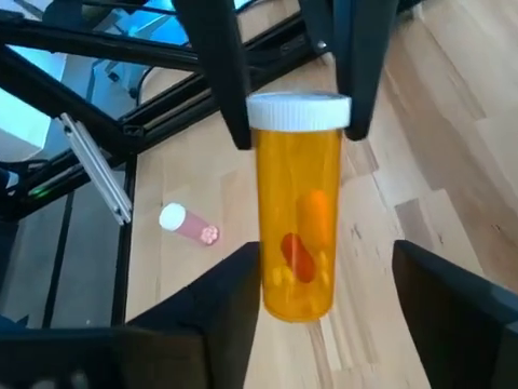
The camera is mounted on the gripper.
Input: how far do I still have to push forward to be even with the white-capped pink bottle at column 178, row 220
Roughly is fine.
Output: 20 cm
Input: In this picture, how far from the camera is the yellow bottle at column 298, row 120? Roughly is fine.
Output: 8 cm
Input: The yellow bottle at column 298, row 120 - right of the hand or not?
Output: no
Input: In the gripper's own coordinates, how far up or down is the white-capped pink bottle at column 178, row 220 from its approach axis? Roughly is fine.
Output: 8 cm down
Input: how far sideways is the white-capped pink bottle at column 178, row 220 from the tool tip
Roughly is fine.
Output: 12 cm left
